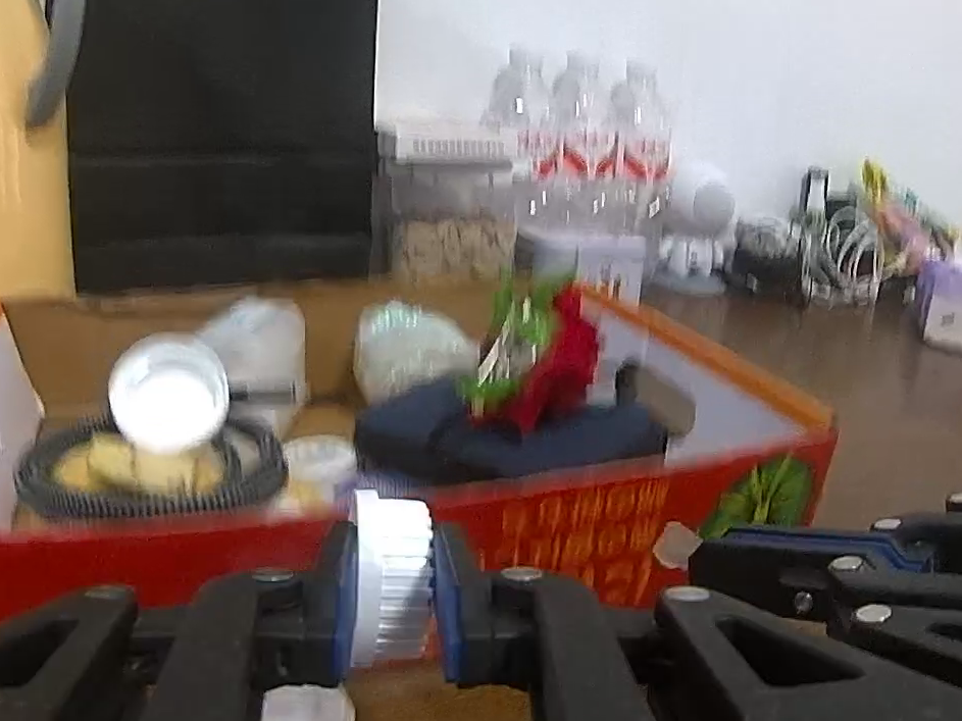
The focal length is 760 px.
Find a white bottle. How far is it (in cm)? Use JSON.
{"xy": [169, 392], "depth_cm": 25.4}
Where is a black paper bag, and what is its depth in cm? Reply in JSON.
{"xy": [225, 91], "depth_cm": 52.8}
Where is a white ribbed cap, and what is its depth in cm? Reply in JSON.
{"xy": [394, 580], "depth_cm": 13.6}
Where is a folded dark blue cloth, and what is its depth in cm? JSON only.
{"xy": [506, 443], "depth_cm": 27.3}
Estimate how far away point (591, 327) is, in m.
0.264
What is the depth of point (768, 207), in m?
0.817
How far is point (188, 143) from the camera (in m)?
0.533
